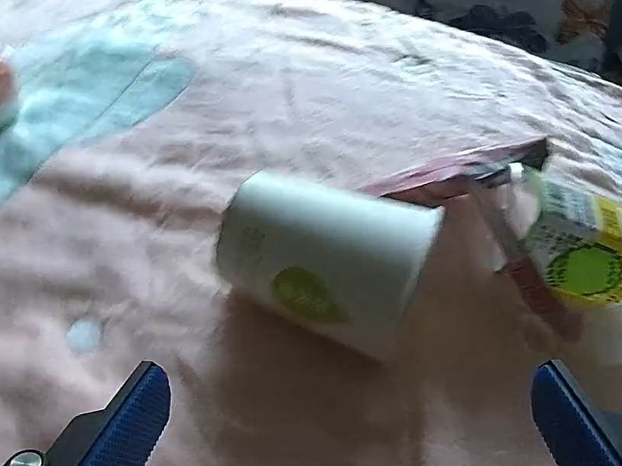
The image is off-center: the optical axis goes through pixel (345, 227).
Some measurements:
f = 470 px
Please state where the white paper cup is relative to the camera as three numbers (x, y, z) in centimeters, using axes x forward, y right, z up. -> (17.6, -0.5, -0.9)
